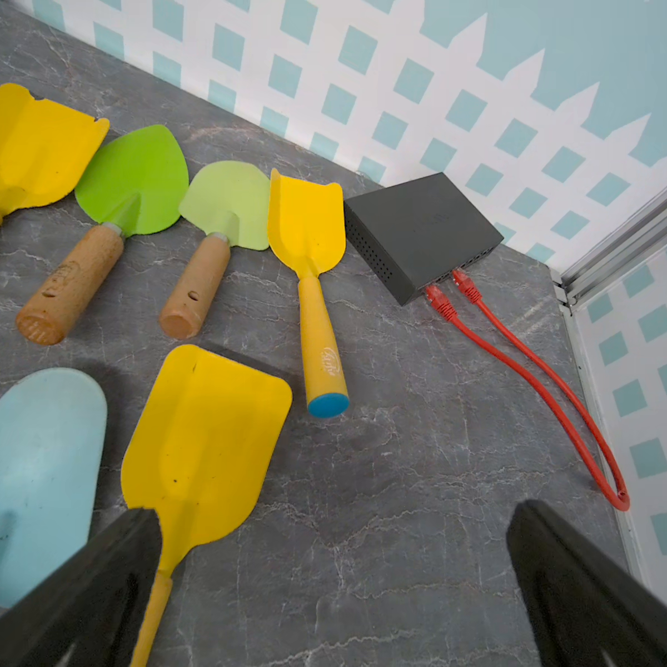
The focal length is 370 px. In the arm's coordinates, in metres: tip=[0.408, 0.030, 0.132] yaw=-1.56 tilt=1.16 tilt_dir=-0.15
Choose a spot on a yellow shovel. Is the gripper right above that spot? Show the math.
Yellow shovel: pixel (208, 427)
Where the gripper would land: (250, 587)
Gap right in the image ≈ -0.036 m
Gap up in the image ≈ 0.068 m
Image right, in the arm's axes = (cos(yaw), sin(yaw)) = (cos(-1.56), sin(-1.56)) = (0.011, -1.000)
Image up, in the arm's axes = (-sin(yaw), cos(yaw)) = (1.000, 0.011)
Move = gap right × image right + gap up × image up = -0.036 × (0.011, -1.000) + 0.068 × (1.000, 0.011) = (0.068, 0.037) m
New position = tip + move = (0.408, 0.030) + (0.068, 0.037) = (0.476, 0.067) m
Length of the move = √(0.068² + 0.037²) = 0.077 m
Lined up (within 0.02 m)? 0.077 ≥ 0.02, so no
